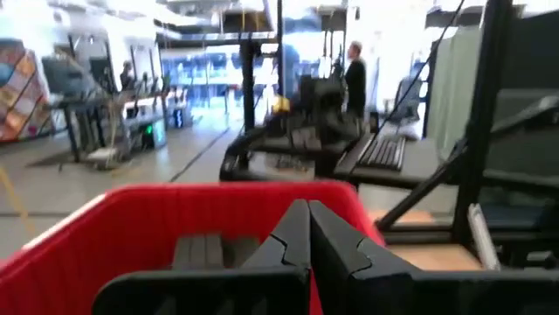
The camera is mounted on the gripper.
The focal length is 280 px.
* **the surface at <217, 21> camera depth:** 5.34 meters.
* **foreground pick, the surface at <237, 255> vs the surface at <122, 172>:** The surface at <237, 255>.
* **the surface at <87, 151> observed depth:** 3.87 meters.
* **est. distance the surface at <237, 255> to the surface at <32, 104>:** 5.88 meters.
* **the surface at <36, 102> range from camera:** 4.63 meters.
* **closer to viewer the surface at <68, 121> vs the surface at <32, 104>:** The surface at <68, 121>.
